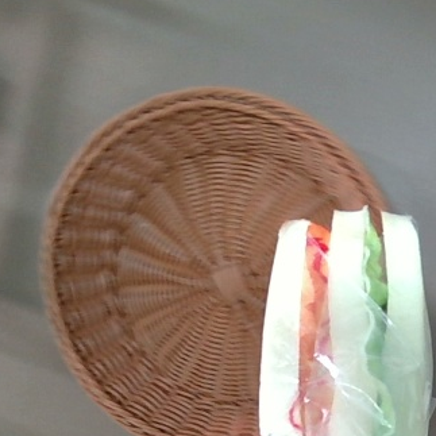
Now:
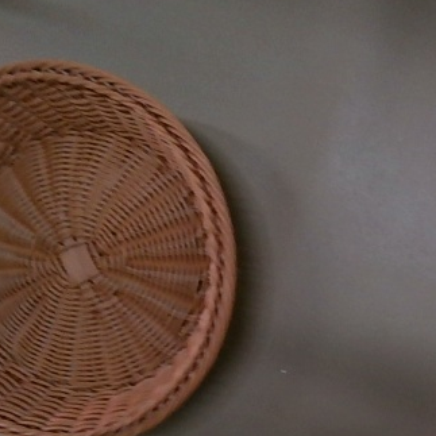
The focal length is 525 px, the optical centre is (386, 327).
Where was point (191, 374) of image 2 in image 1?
hidden
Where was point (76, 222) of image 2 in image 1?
[230, 242]
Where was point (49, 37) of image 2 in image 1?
[203, 56]
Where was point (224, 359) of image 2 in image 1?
hidden
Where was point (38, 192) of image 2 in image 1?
[190, 211]
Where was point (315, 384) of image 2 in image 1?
out of view
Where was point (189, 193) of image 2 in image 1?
hidden
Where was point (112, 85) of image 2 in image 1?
[287, 115]
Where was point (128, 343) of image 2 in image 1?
hidden
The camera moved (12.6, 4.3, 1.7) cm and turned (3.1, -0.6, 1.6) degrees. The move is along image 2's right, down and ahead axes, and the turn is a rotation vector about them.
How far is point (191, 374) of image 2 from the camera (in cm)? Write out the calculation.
Same point in image 1: hidden, so can't triangulate
Depth by eye ~ 39.1 cm
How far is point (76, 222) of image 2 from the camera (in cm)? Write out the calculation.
Same point in image 1: (230, 242)
Lens distortion: small
With the camera's turn undone = (230, 242) rotated by (-3.1, 0.6, -1.6) degrees = (235, 275)
Parallax in x = 235 - 76 = 159 px
Pixels from centre = 235 - 386 = -151 px
Depth = (focal length * move right - pixels from centre * move ahead) / parallax = (525 * 12.6 - (-151) * 1.7) / 159 = (6615 - (-256.7)) / 159 = 6871.7 / 159 = 43.2 cm
